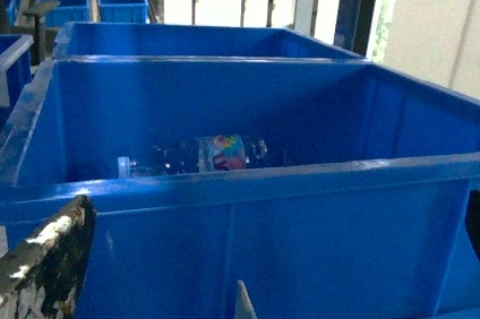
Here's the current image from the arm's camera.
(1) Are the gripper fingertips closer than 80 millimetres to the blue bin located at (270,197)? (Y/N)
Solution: N
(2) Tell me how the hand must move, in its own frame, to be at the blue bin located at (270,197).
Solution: right 6 millimetres, down 127 millimetres and forward 142 millimetres
